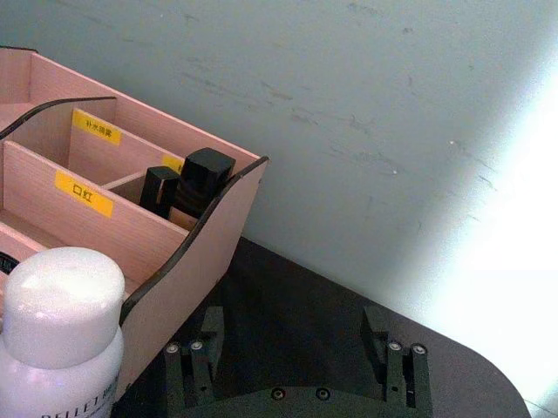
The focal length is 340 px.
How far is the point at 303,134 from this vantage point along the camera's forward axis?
1.295 ft

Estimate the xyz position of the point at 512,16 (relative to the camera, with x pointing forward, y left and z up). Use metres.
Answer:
(0.305, -0.211, 0.174)

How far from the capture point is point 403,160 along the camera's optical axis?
375 mm

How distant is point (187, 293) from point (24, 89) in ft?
0.958

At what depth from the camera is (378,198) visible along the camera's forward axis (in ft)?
1.301

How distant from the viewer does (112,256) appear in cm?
25.3

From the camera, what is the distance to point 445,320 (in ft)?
1.397

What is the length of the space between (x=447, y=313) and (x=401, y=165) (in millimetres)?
198

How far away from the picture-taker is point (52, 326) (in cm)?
10.3

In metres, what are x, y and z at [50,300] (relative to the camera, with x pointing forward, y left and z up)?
(0.104, 0.070, -0.028)

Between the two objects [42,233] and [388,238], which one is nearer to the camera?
[42,233]

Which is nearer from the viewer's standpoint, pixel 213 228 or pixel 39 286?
pixel 39 286

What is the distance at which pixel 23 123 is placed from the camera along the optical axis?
25.7 centimetres

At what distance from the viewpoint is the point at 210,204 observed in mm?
242

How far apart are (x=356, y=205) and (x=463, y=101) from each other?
15.3 centimetres

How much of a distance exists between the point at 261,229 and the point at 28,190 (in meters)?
0.262

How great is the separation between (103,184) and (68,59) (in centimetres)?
24.8

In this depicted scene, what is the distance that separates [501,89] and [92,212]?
37.7cm

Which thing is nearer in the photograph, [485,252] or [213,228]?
[213,228]

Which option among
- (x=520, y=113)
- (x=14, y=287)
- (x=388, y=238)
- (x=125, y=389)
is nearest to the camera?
(x=14, y=287)

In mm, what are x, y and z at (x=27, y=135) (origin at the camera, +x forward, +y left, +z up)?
(265, 194, 58)

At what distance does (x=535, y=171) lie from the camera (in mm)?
343

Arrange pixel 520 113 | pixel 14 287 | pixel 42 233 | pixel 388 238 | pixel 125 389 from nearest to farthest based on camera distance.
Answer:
pixel 14 287 < pixel 125 389 < pixel 42 233 < pixel 520 113 < pixel 388 238
